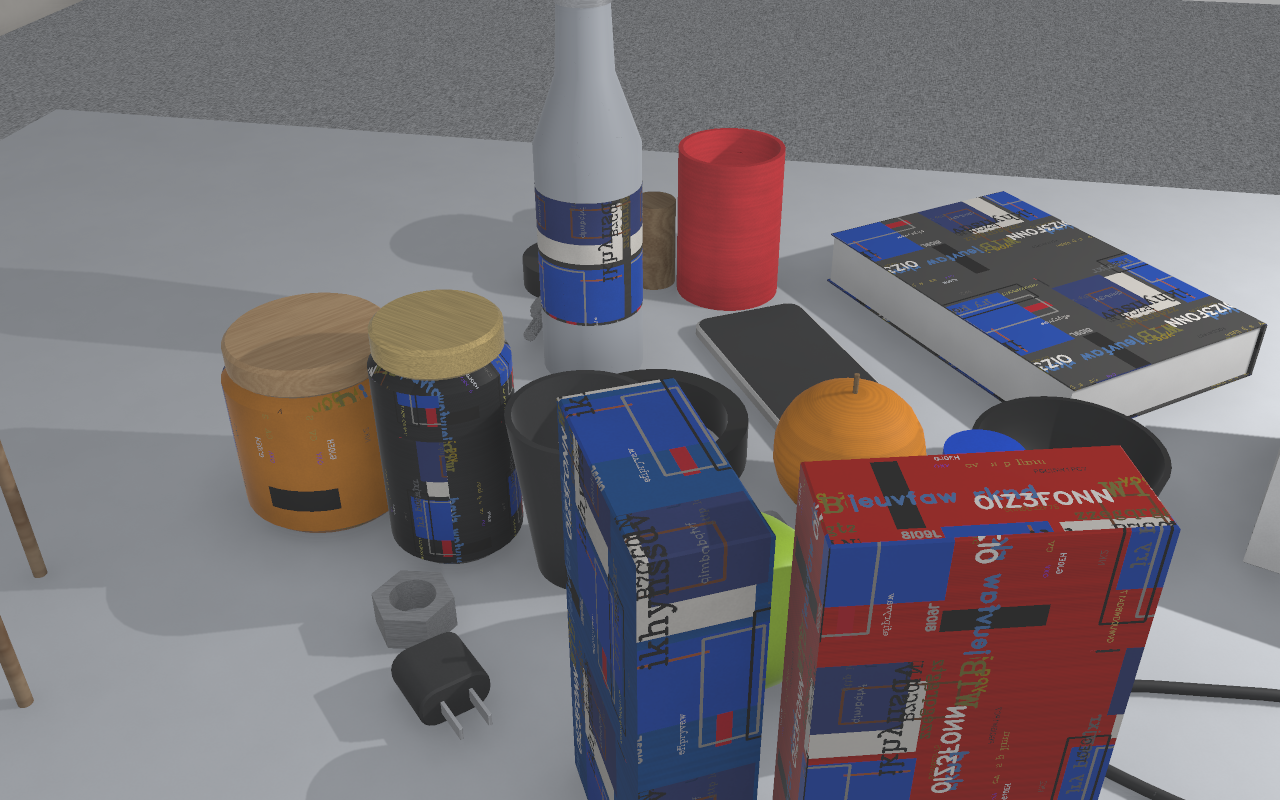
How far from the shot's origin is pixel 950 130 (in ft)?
11.32

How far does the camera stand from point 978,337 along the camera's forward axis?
69.4cm

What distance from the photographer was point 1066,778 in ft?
1.17

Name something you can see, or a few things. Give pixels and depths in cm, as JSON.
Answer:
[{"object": "mug", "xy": [729, 217], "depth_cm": 74.6}, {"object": "cylinder", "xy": [658, 239], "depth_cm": 78.7}]

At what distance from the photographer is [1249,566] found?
1.864 feet

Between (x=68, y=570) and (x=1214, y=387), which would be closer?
(x=68, y=570)

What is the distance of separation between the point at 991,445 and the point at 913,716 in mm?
137

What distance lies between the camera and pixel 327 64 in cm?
399.9

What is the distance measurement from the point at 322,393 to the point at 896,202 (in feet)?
1.74

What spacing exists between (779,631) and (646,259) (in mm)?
381

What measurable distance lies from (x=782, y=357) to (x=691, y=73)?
334.9cm

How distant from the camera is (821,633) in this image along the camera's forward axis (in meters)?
0.32

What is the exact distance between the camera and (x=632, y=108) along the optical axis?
142.58 inches

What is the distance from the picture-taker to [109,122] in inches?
42.68

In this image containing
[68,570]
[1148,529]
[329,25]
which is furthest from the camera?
[329,25]

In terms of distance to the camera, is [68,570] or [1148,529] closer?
[1148,529]

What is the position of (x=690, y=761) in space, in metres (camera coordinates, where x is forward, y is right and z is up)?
(0.359, 0.015, -0.108)

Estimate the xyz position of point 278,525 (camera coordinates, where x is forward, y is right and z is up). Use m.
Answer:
(0.587, -0.177, -0.061)
